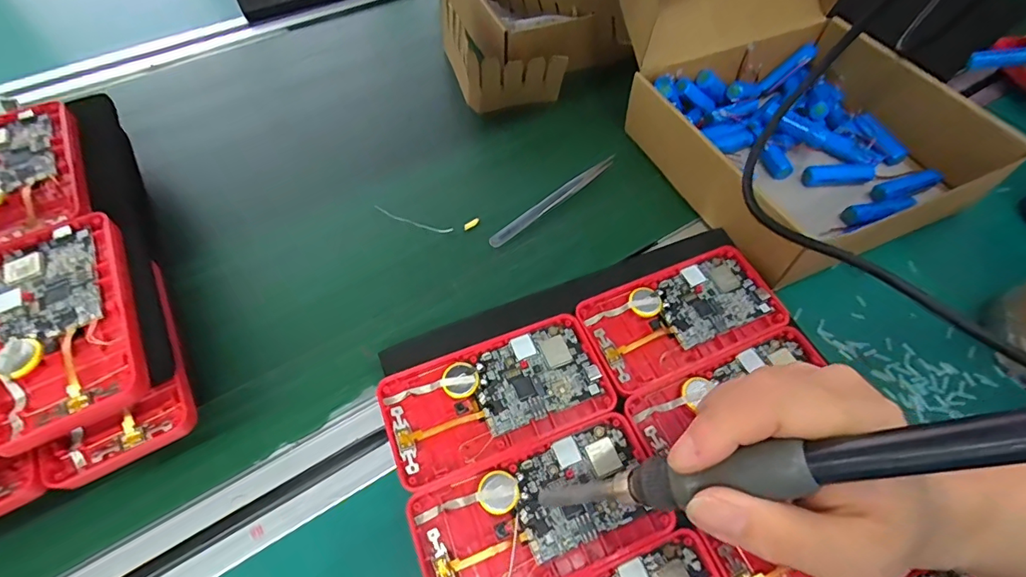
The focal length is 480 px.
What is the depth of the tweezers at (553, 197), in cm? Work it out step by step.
Edges: (490, 245), (614, 157)
True span across the line of sight ≈ 11.6 cm
Span in pixels = √((614 − 490)² + (245 − 157)²) = 152 px
Distance from the camera = focal length × true span ÷ span in pixels = 480 × 11.6 ÷ 152 = 36.6 cm
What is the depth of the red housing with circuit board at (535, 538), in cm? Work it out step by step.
Edges: (412, 544), (643, 455)
True span across the line of sight ≈ 12.2 cm
Span in pixels = √((643 − 412)² + (544 − 455)²) = 248 px
Distance from the camera = focal length × true span ÷ span in pixels = 480 × 12.2 ÷ 248 = 23.6 cm
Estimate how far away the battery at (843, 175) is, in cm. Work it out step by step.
Edges: (801, 176), (876, 173)
True span across the line of sight ≈ 5.8 cm
Span in pixels = √((876 − 801)² + (176 − 173)²) = 75 px
Distance from the camera = focal length × true span ÷ span in pixels = 480 × 5.8 ÷ 75 = 37.1 cm
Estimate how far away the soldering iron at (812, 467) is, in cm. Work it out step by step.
Edges: (539, 498), (1025, 439)
True span across the line of sight ≈ 15.6 cm
Span in pixels = √((1025 − 539)² + (498 − 439)²) = 490 px
Distance from the camera = focal length × true span ÷ span in pixels = 480 × 15.6 ÷ 490 = 15.3 cm
